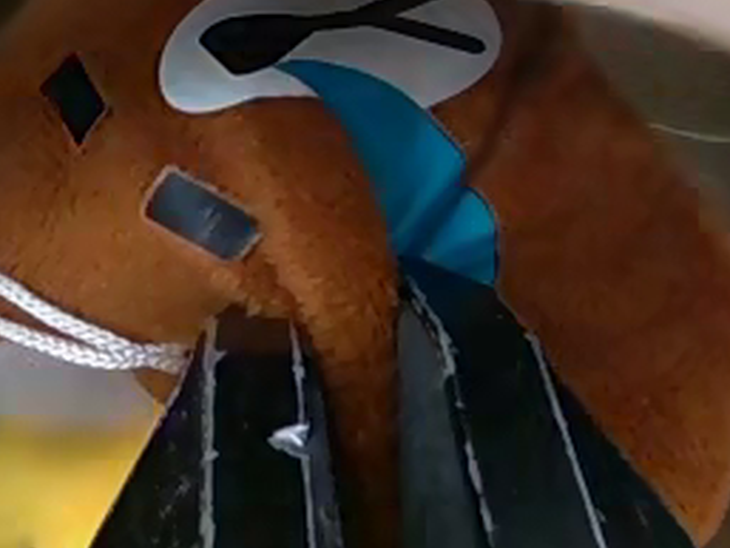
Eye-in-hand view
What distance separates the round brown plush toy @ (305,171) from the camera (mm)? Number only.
98
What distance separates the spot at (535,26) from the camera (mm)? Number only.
123
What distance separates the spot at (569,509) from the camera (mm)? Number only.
68
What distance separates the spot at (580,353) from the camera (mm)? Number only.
104
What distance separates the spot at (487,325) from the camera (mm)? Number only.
84
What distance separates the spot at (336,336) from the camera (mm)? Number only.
88
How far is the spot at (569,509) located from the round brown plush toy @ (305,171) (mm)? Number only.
41
